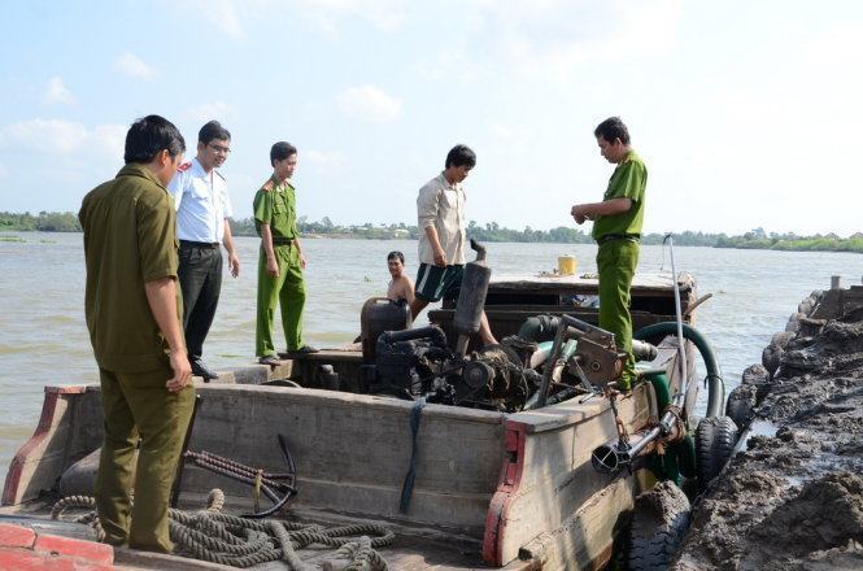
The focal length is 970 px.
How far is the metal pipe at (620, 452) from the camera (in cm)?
473.4
